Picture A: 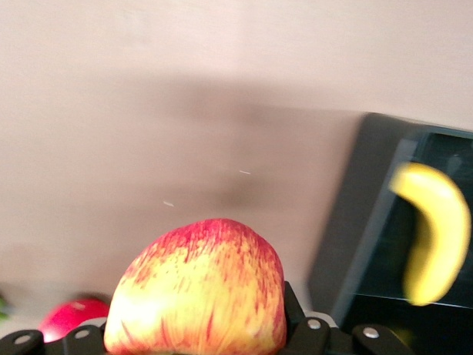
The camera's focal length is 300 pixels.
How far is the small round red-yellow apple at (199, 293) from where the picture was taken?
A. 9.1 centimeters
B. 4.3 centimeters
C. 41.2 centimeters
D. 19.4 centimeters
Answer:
A. 9.1 centimeters
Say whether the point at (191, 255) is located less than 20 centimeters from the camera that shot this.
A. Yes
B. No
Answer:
A. Yes
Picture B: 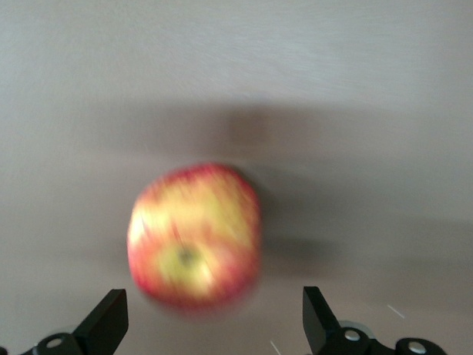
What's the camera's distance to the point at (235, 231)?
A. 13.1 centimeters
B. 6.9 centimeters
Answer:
A. 13.1 centimeters
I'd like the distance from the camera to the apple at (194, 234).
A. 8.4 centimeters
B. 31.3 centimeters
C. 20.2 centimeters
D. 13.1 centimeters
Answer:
D. 13.1 centimeters
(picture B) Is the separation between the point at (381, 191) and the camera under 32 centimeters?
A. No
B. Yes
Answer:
B. Yes
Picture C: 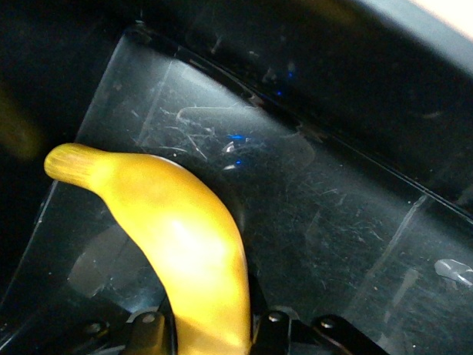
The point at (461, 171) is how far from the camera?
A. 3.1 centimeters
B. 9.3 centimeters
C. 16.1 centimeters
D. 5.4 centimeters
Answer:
B. 9.3 centimeters
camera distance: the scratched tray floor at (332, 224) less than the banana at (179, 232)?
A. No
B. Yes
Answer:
A. No
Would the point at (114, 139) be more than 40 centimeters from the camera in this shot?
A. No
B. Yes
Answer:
A. No
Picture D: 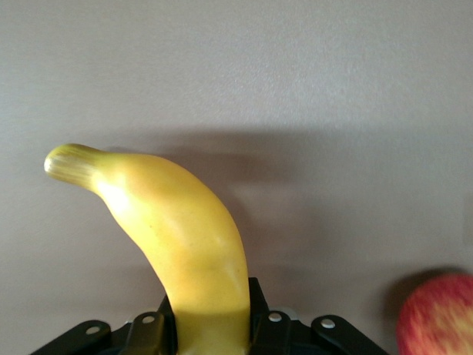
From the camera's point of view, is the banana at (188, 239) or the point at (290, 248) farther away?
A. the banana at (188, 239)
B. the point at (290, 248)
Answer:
B. the point at (290, 248)
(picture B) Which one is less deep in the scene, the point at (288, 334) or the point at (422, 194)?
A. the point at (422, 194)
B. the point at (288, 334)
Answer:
A. the point at (422, 194)
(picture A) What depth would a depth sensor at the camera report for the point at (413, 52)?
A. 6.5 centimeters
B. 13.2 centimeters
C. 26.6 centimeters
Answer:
C. 26.6 centimeters
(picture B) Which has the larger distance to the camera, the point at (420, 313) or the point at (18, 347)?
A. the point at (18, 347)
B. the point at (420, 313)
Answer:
A. the point at (18, 347)
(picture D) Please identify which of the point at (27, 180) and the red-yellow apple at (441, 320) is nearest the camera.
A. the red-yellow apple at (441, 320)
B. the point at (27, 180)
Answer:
A. the red-yellow apple at (441, 320)
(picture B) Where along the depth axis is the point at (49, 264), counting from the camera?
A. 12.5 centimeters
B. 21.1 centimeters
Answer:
B. 21.1 centimeters
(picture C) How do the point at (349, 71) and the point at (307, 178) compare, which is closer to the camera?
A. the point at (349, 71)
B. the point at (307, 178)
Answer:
A. the point at (349, 71)
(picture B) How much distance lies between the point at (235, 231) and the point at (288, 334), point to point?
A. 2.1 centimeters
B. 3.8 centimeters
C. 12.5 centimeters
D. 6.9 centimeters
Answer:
C. 12.5 centimeters
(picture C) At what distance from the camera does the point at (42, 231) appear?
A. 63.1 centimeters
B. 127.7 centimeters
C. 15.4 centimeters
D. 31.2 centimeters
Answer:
C. 15.4 centimeters
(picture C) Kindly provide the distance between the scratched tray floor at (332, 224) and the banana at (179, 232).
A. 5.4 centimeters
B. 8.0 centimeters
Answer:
B. 8.0 centimeters
